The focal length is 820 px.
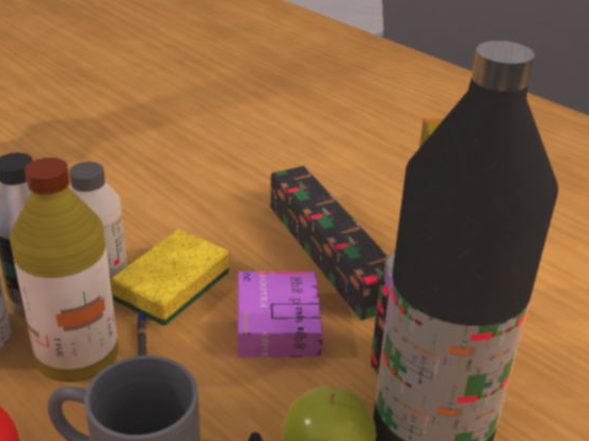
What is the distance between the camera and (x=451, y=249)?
0.47 meters

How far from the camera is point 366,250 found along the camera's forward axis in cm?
73.9

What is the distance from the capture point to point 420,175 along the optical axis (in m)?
0.47

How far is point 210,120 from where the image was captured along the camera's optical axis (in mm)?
1029

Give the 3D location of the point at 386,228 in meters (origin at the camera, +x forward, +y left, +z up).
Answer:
(0.847, -0.095, -0.008)

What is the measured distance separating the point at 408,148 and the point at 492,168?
0.54m

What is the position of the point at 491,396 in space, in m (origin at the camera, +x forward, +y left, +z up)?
(0.539, -0.129, -0.115)

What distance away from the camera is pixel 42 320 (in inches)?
24.30

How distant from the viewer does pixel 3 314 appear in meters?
0.67

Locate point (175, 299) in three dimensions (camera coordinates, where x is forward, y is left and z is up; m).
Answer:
(0.711, 0.104, -0.069)

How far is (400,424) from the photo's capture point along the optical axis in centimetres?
56.2

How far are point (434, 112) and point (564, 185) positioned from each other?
0.690ft

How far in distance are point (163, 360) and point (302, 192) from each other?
0.30 metres

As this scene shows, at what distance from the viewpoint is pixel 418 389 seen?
21.06 inches

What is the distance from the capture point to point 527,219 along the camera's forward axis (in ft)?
1.49

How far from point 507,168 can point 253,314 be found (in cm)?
30.1
